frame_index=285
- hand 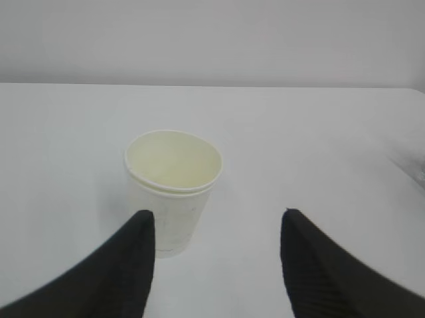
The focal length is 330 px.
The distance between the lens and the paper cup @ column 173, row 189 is 21.2 cm.
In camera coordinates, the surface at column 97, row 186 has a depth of 31.1 cm.
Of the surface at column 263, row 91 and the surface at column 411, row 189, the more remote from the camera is the surface at column 263, row 91.
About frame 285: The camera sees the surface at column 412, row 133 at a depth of 55.2 cm.
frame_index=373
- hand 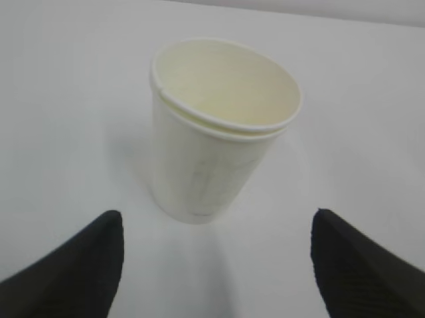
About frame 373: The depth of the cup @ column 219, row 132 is 13.1 cm.
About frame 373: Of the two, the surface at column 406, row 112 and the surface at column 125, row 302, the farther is the surface at column 406, row 112.
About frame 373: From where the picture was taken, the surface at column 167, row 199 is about 17.7 cm away.
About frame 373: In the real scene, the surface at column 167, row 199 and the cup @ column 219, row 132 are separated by 6.3 cm, point to point.
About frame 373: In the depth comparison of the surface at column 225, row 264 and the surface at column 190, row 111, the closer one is the surface at column 190, row 111.
